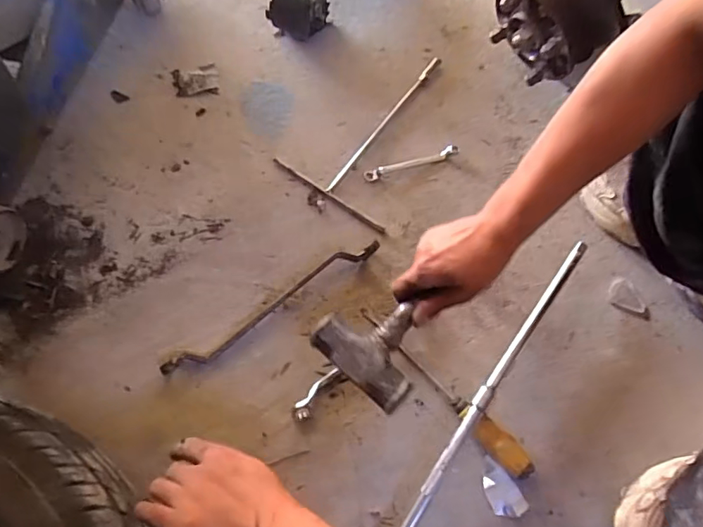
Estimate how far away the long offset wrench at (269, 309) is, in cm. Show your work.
Opposite edges: (162, 374), (378, 242)
Physical span parallel to the image plane ≈ 31.2 cm
Span in the image = √((378 − 162)² + (374 − 242)²) = 253 px
Focal length ≈ 540 px
Depth = focal length × physical span / span in the image = 540 × 31.2 / 253 = 66.6 cm
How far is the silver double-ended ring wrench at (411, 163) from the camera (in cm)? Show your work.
Opposite edges: (363, 178), (458, 149)
Physical span parallel to the image plane ≈ 14.0 cm
Span in the image = √((458 − 363)² + (178 − 149)²) = 99 px
Depth = focal length × physical span / span in the image = 540 × 14.0 / 99 = 76.4 cm
